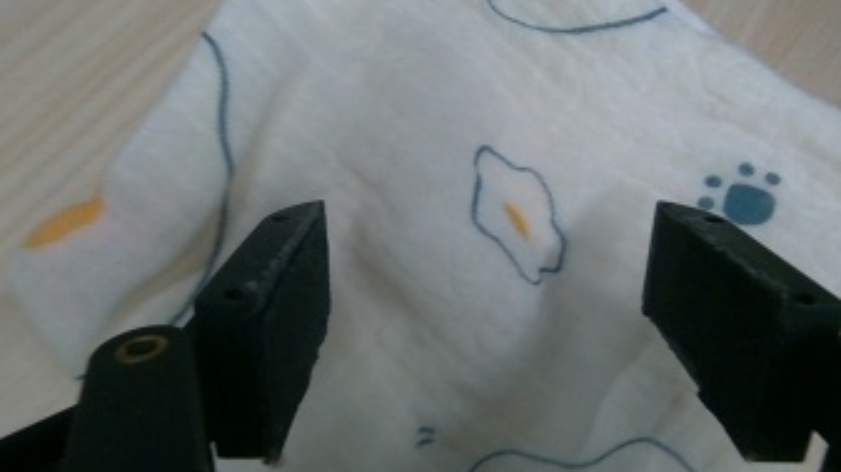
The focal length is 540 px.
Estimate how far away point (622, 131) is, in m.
0.137
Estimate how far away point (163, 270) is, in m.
0.122
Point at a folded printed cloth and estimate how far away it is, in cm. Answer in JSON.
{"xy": [500, 156], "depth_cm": 13.3}
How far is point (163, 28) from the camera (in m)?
0.140
